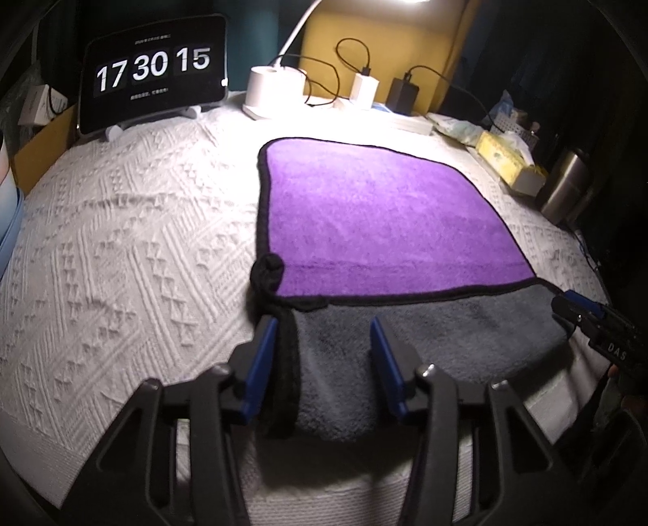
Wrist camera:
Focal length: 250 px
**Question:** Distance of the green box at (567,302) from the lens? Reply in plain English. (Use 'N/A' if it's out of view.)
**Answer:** N/A

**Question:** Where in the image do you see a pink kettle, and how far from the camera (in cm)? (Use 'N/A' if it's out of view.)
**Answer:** N/A

**Question:** Estimate the camera's range to the towel at (377,227). Reply in plain English. (Use 'N/A' if it's out of view.)
**Answer:** Around 20.3 cm.

**Question:** What's the range from the camera to the white textured tablecloth at (122,259)? Reply in plain English. (Use 'N/A' if it's out of view.)
**Answer:** 13.6 cm.

